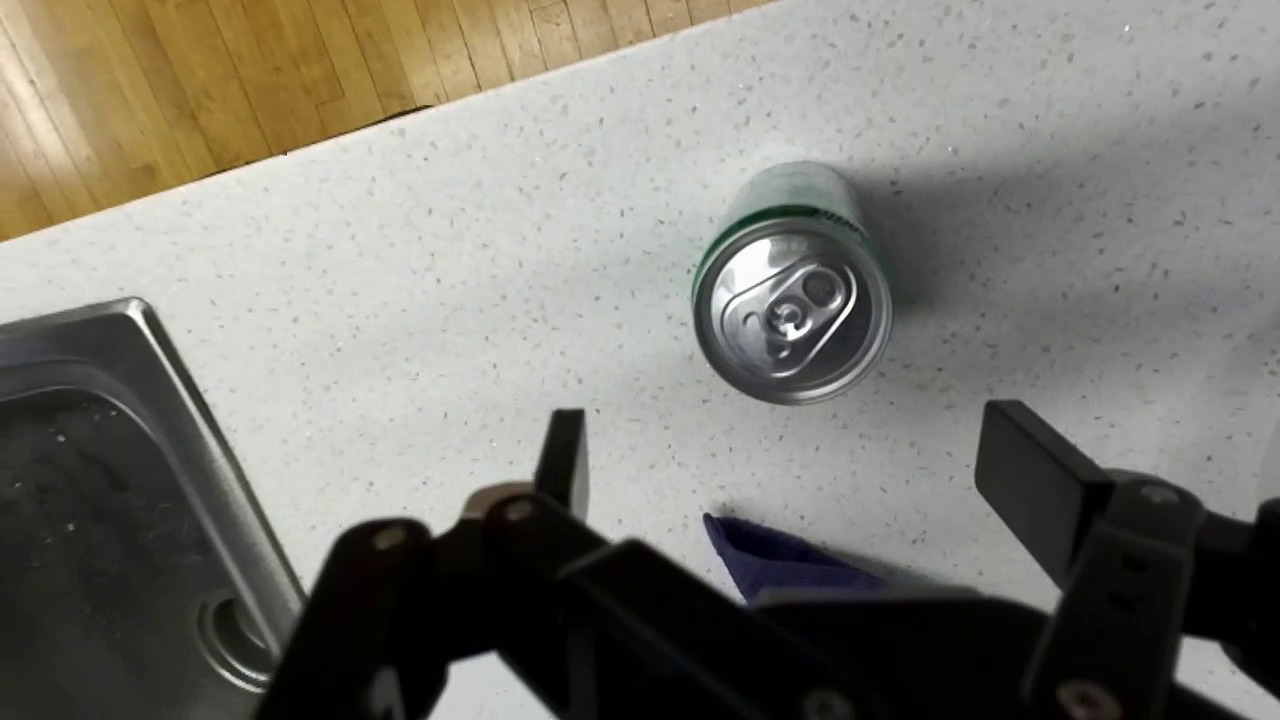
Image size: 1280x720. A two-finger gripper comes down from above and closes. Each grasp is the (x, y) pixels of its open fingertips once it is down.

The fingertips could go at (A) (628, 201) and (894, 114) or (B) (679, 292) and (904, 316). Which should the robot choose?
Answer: B

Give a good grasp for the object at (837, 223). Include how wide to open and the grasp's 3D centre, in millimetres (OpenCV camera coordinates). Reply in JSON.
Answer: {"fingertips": [[669, 282], [923, 286]], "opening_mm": 73, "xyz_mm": [43, -20, 215]}

